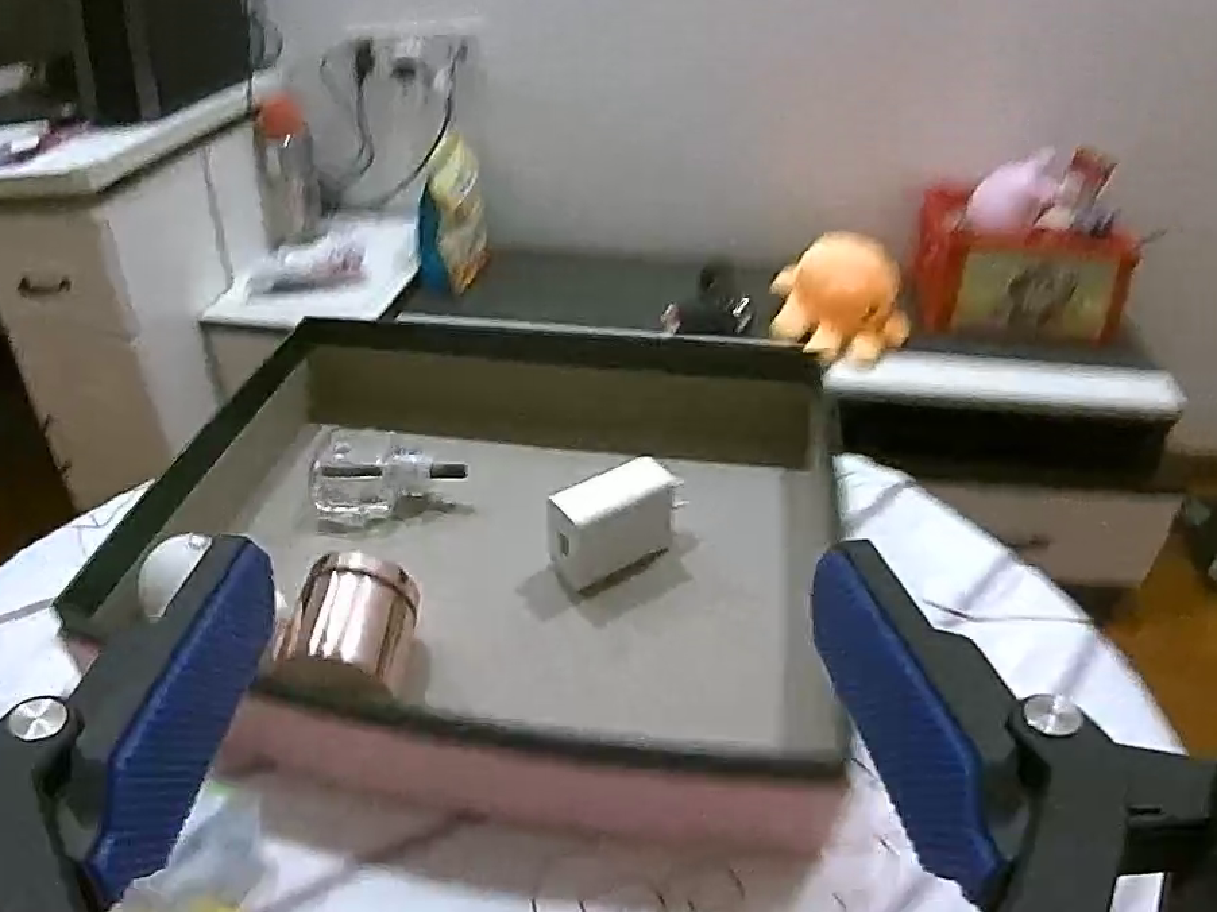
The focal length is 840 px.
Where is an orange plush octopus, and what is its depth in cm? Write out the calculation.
Location: (842, 289)
Edges: (838, 355), (845, 232)
Apparent span = √((845 − 838)² + (355 − 232)²) = 123 px
True span ≈ 16.9 cm
Distance from the camera = focal length × true span ÷ apparent span = 840 × 16.9 ÷ 123 = 115.4 cm
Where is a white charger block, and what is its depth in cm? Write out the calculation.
Location: (610, 520)
Edges: (549, 551), (675, 488)
Apparent span = √((675 − 549)² + (551 − 488)²) = 141 px
True span ≈ 5.8 cm
Distance from the camera = focal length × true span ÷ apparent span = 840 × 5.8 ÷ 141 = 34.6 cm
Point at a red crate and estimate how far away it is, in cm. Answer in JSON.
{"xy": [1030, 282], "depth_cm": 106.2}
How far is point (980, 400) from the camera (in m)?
0.983
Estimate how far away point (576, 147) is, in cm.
136.9
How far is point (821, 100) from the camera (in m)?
1.231
